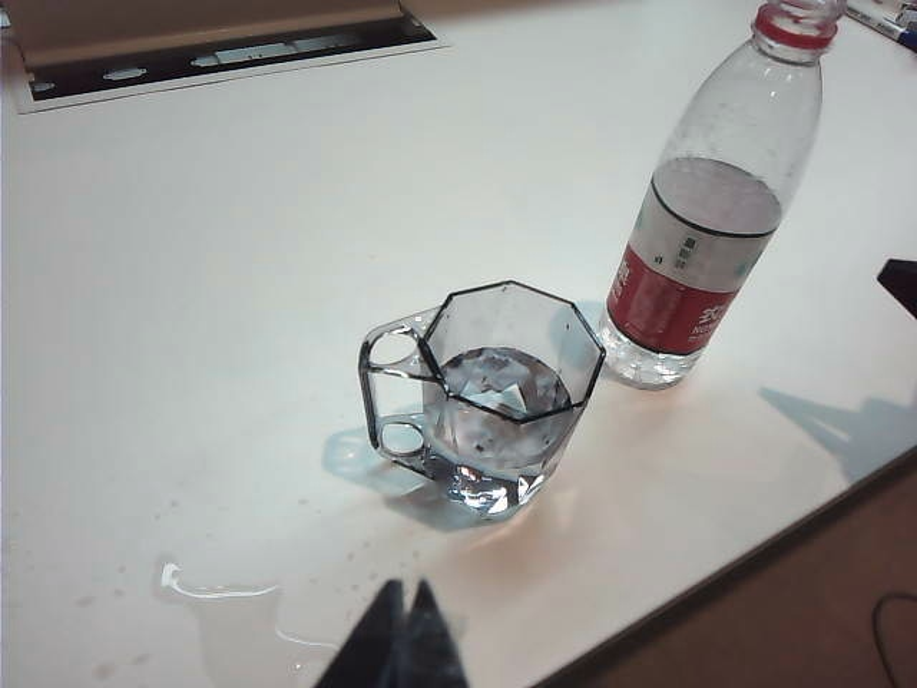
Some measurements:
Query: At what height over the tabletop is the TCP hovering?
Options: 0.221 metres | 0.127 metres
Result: 0.221 metres
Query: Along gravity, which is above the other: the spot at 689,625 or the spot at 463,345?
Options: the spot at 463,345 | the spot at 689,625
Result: the spot at 463,345
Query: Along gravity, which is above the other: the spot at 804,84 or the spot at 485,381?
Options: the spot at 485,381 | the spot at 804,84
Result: the spot at 804,84
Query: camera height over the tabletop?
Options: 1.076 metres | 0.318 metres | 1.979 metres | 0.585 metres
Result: 0.318 metres
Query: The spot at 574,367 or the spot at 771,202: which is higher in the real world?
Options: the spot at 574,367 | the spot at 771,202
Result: the spot at 771,202
